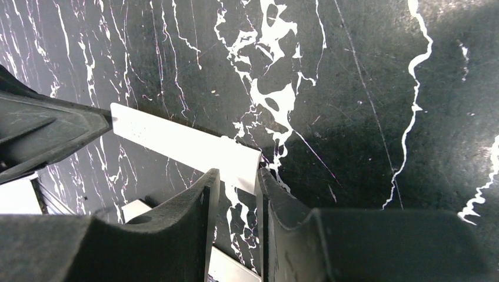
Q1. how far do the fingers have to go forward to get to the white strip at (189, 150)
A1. 0.036 meters

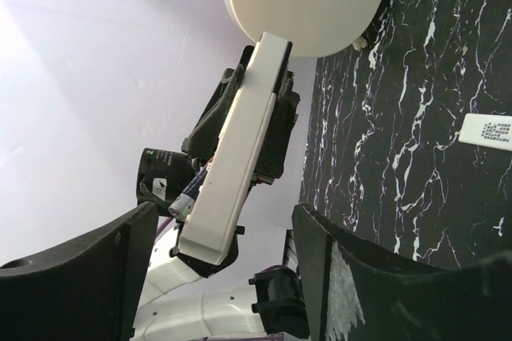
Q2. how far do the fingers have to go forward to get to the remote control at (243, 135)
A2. 0.037 meters

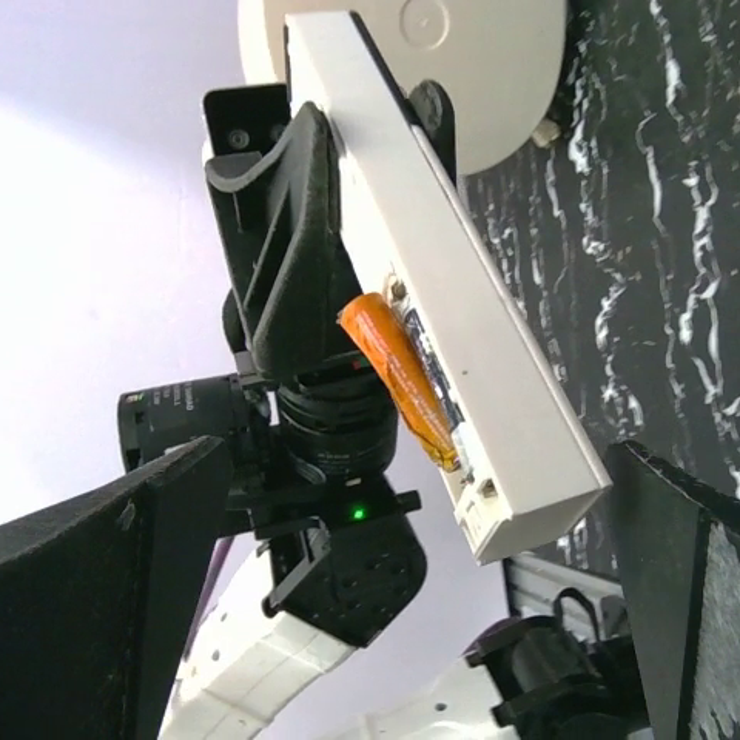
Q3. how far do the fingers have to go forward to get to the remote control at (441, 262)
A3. 0.026 meters

